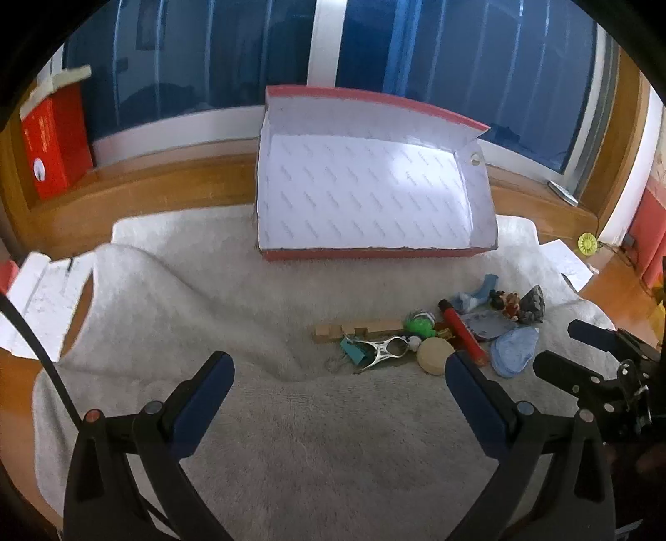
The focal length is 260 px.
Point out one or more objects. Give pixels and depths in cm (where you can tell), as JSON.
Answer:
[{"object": "beige round disc", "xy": [435, 356], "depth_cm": 18.7}, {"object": "white towel", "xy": [271, 416], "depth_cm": 14.6}, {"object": "red lighter", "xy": [462, 329], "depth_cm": 21.6}, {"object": "wooden block", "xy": [358, 329], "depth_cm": 21.8}, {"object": "blue correction-tape dispenser", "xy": [514, 351], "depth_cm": 20.1}, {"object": "red carton", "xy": [54, 142]}]

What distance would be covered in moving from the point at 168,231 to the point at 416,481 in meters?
0.37

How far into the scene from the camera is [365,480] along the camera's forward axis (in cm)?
11.9

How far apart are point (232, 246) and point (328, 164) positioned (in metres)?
0.15

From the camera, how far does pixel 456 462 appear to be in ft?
0.42

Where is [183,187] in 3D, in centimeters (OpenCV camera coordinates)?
(-19.9, -11.7, 27.4)

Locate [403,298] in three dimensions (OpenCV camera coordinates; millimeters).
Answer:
(67, 20, 251)

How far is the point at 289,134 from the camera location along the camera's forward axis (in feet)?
0.93

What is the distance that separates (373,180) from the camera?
304mm

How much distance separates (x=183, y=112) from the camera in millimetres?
303

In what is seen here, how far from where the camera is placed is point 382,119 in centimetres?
26.2

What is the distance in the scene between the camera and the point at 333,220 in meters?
0.29

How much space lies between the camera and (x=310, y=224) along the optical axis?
0.28 meters

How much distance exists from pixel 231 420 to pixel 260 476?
0.141ft

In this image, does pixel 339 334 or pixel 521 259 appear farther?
pixel 521 259

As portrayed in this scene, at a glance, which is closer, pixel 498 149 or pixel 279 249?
pixel 279 249

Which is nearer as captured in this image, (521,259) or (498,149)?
(521,259)

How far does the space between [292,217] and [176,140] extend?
28.9 centimetres
